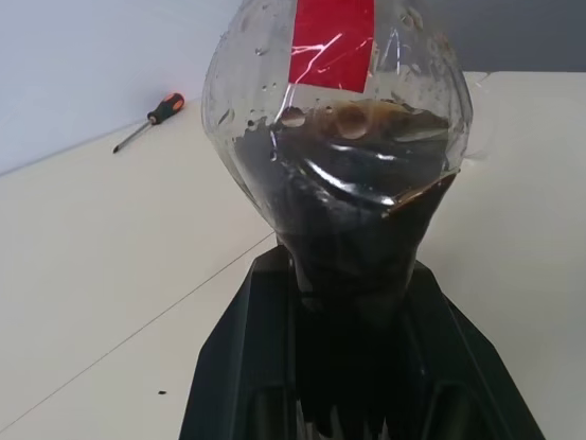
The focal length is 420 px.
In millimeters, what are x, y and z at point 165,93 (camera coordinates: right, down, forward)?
(-192, -190, 630)

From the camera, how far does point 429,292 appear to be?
70 millimetres

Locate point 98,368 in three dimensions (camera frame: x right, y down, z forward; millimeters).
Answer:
(-100, 76, 214)

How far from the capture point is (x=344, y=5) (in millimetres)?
60

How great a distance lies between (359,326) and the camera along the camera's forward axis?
0.216 feet

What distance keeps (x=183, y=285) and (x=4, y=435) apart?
11.3 centimetres

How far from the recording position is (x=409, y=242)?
62 mm

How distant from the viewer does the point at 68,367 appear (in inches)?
8.57

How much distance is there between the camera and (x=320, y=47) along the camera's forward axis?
60 mm

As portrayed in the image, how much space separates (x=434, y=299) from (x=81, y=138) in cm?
58.9

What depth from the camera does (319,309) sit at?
66 mm

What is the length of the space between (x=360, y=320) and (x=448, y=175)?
0.026 metres

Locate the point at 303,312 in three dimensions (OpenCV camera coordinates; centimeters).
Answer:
(0.2, 1.5, 6.8)

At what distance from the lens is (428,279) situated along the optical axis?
0.241 feet

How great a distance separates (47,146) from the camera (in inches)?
20.84
